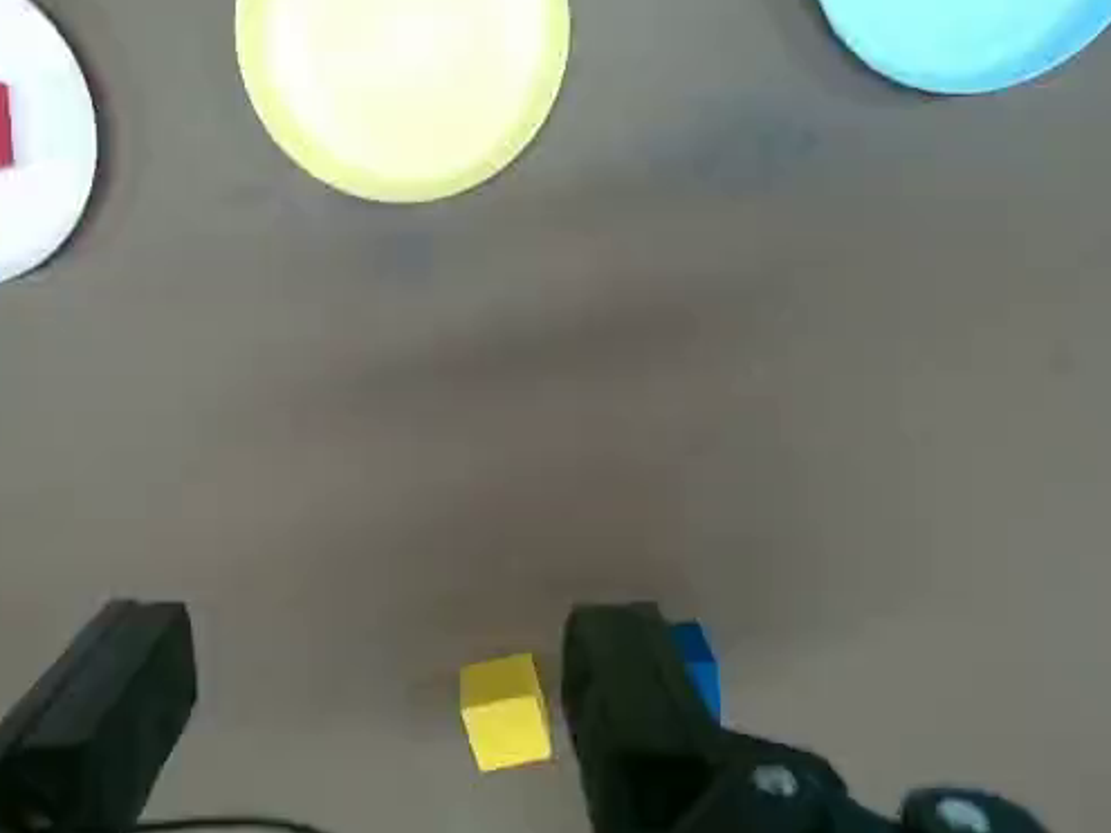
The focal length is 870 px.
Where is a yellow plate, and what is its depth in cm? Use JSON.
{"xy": [400, 14], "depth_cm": 48.8}
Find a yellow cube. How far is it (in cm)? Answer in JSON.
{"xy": [501, 697], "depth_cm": 55.3}
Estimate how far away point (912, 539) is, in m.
0.566
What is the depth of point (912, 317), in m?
0.527
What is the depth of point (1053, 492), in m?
0.554
